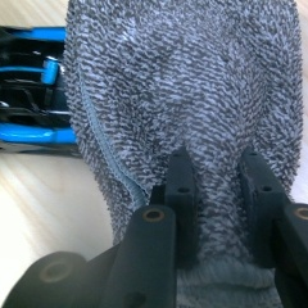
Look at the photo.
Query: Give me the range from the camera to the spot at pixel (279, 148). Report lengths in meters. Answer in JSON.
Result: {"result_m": 0.094}
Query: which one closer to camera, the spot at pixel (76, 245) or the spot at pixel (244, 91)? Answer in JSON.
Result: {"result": "spot at pixel (244, 91)"}
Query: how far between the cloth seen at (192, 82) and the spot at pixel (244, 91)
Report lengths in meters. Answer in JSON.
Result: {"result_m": 0.018}
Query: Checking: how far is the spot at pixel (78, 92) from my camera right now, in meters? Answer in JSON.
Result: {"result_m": 0.098}
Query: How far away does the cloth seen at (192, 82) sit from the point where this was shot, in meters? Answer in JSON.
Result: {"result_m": 0.094}
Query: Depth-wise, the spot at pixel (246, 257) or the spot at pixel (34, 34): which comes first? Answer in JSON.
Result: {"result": "spot at pixel (246, 257)"}
